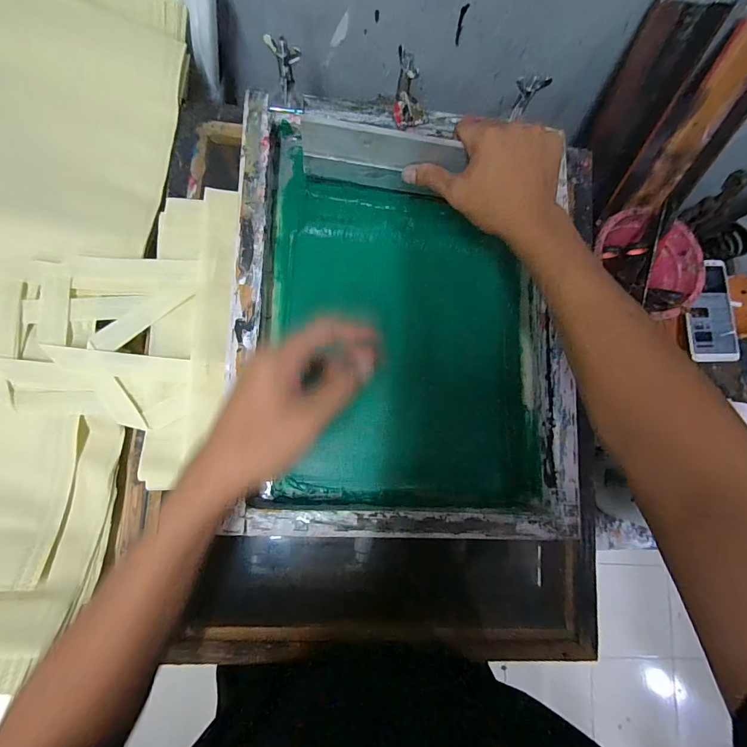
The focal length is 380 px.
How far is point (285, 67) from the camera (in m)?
0.375
